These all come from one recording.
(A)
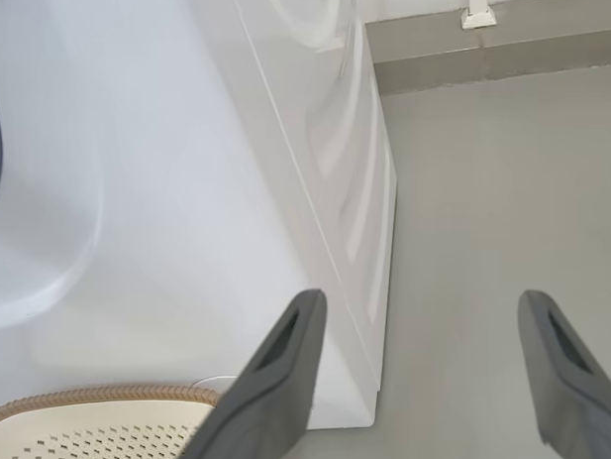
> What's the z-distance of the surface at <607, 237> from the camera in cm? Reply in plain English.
It's roughly 59.9 cm from the lens.
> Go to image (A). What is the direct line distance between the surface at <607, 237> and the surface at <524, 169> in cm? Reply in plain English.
20.9 cm
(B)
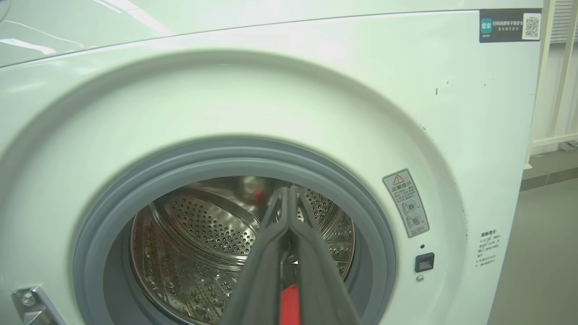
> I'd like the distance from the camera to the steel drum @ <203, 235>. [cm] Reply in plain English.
It's 59.3 cm away.
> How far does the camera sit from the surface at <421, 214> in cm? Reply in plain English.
Somewhere near 22.4 cm.
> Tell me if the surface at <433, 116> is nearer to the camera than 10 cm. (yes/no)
No.
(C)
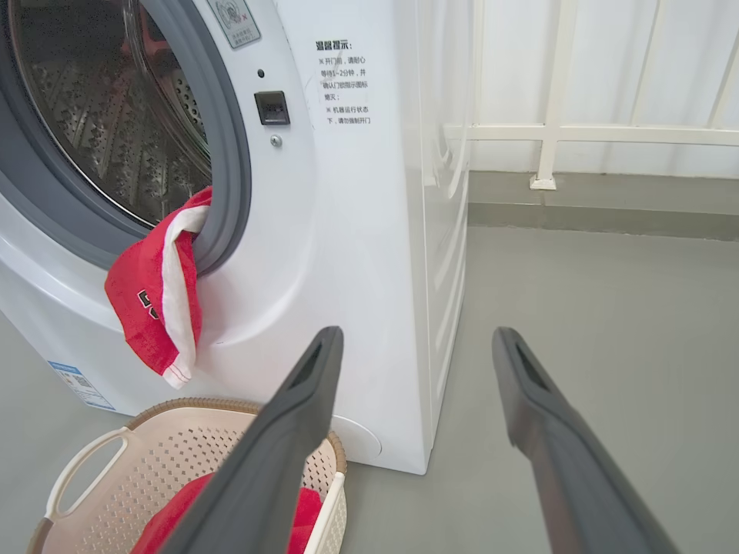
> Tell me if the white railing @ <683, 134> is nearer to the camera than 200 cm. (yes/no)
Yes.
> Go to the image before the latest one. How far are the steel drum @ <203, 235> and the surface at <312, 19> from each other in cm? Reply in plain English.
58.1 cm
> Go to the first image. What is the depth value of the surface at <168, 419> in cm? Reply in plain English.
46.4 cm or so.
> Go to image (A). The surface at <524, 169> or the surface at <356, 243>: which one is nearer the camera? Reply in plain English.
The nearer one is the surface at <356, 243>.
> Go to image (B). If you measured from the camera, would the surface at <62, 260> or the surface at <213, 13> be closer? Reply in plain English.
The surface at <213, 13> sits closer.
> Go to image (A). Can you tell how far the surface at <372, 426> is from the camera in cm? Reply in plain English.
50.7 cm or so.
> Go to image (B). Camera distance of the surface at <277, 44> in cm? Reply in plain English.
I'd say 14.8 cm.
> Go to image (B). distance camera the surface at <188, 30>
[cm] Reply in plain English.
The camera is 14.3 cm from the surface at <188, 30>.
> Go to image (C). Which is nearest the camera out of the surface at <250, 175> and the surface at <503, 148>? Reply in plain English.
The surface at <250, 175> is closer to the camera.
